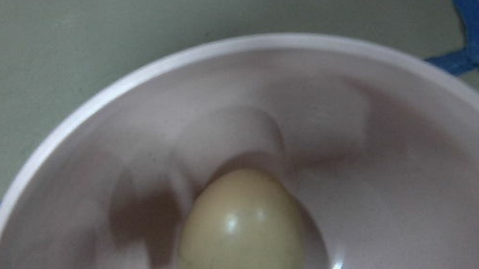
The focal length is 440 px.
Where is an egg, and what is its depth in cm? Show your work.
Position in the image: (241, 242)
Opposite edges: (178, 256), (303, 256)
Apparent size = 303 - 178 = 125 px
True size ~ 4.2 cm
Distance = focal length * true size / apparent size = 440 * 4.2 / 125 = 14.8 cm
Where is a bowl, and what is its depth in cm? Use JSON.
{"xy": [411, 177], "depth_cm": 16.7}
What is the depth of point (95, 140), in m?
0.158
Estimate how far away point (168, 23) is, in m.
0.165
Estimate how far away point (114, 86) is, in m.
0.167
